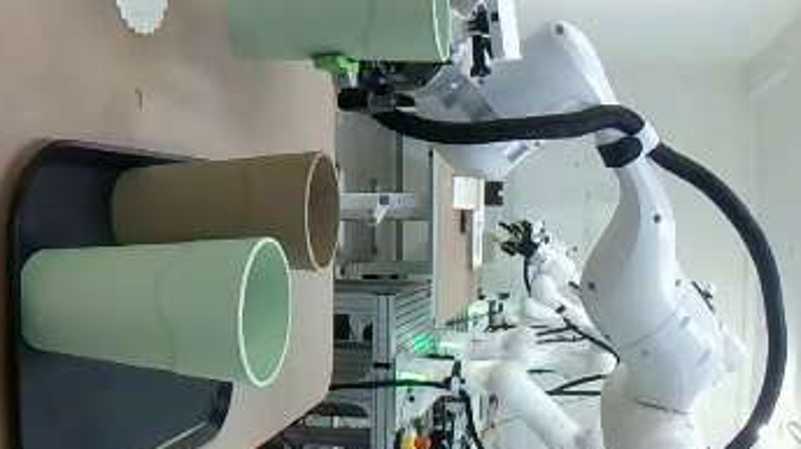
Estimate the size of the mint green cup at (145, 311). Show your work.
Real span ≈ 16.2 cm
Edges: (22, 311), (289, 311)
Apparent span = 289 - 22 = 267 px
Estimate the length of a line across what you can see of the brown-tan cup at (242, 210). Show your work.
Real span ≈ 16.4 cm
Edges: (112, 210), (338, 210)
Apparent span = 338 - 112 = 226 px
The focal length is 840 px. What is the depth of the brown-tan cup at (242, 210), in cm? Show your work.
Depth = focal length * real span / apparent span = 840 * 16.4 / 226 = 61.0 cm
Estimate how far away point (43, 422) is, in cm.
53.5
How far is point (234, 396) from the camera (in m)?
0.868
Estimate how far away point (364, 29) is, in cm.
64.2
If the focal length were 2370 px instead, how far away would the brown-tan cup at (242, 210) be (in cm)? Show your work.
Depth = focal length * real span / apparent span = 2370 * 16.4 / 226 = 172.0 cm
